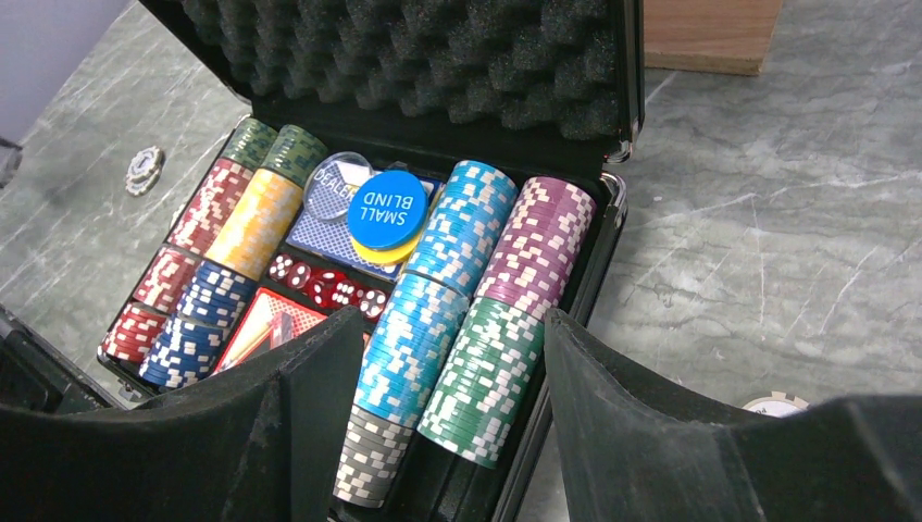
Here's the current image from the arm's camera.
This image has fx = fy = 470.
From the fingertips, how far forward (along the gripper axis) is the dice located at (373, 301)? A rough figure will do.
Answer:
7 centimeters
Exercise: find the lateral displacement from the fingertips to the blue disc located at (388, 206). A rough figure will do.
Answer:
left 4 centimeters
left/right distance from the fingertips to the dice located at (373, 301)
A rough figure will do.
Answer:
left 5 centimeters
How far in front of the end effector tip, along its axis, is the blue disc located at (388, 206)? A rough figure will do.
Answer:
12 centimeters
